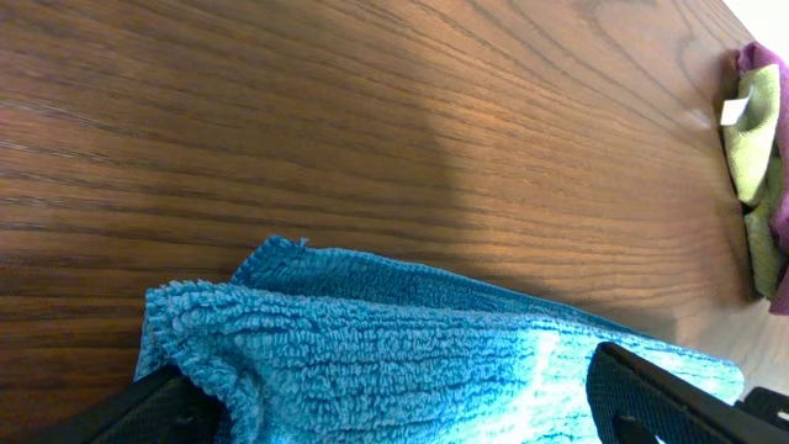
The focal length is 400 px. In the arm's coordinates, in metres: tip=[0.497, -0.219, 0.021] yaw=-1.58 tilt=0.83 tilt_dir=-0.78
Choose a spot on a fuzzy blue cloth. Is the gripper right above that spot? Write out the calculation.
Fuzzy blue cloth: pixel (351, 345)
Spot straight below the gripper: (376, 358)
Error right in the picture ~ -0.007 m
Error up in the picture ~ 0.004 m
Picture right, in the arm's axes = (cos(yaw), sin(yaw)) = (cos(-1.58), sin(-1.58)) = (-0.009, -1.000)
Picture up, in the arm's axes = (-sin(yaw), cos(yaw)) = (1.000, -0.009)
Move = error right * picture right + error up * picture up = -0.007 * (-0.009, -1.000) + 0.004 * (1.000, -0.009) = (0.004, 0.007) m
New position = tip + move = (0.497, -0.219) + (0.004, 0.007) = (0.501, -0.212) m
Distance to move = sqrt(0.004**2 + 0.007**2) = 0.008 m
Lined up (within 0.02 m)? 0.008 < 0.02, so yes
